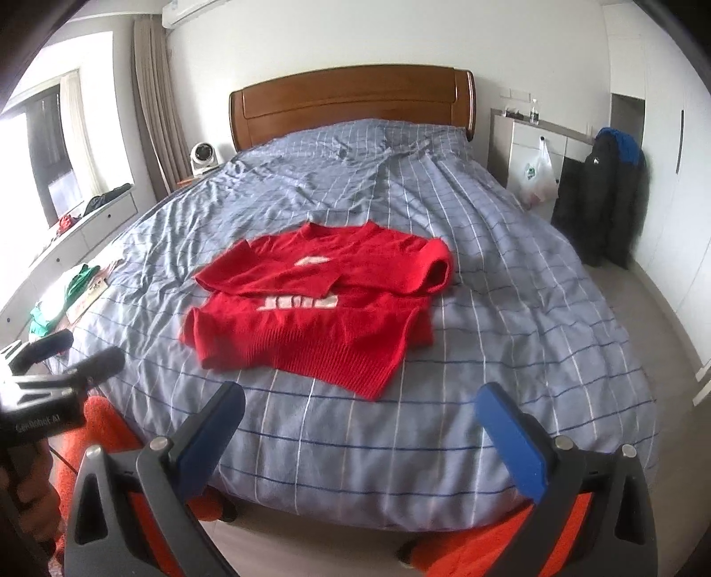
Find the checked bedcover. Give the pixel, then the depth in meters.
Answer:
(488, 310), 0.354 meters

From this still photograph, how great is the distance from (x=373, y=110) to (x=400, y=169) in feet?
3.05

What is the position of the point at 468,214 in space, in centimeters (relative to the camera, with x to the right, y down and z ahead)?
(24.9, -21.0, 57.1)

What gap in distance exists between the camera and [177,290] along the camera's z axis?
17.08 inches

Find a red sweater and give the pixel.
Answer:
[311, 302]

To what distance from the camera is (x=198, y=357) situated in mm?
295

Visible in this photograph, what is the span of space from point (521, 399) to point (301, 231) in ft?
1.61

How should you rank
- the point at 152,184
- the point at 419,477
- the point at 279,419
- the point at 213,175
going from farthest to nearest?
the point at 152,184 → the point at 213,175 → the point at 279,419 → the point at 419,477

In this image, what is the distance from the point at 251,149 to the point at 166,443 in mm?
2001

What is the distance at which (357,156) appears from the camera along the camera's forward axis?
3.871 ft

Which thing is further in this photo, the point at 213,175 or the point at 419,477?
the point at 213,175

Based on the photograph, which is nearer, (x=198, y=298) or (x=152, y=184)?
(x=198, y=298)

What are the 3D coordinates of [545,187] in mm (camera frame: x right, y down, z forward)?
(1149, -738, 1296)

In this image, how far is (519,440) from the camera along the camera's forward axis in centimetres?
7.0

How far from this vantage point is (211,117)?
1.66 m

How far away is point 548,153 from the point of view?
3.811ft

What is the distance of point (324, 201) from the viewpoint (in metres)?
0.70

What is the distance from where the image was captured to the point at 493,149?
1.54m

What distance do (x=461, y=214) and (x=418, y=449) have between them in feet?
1.72
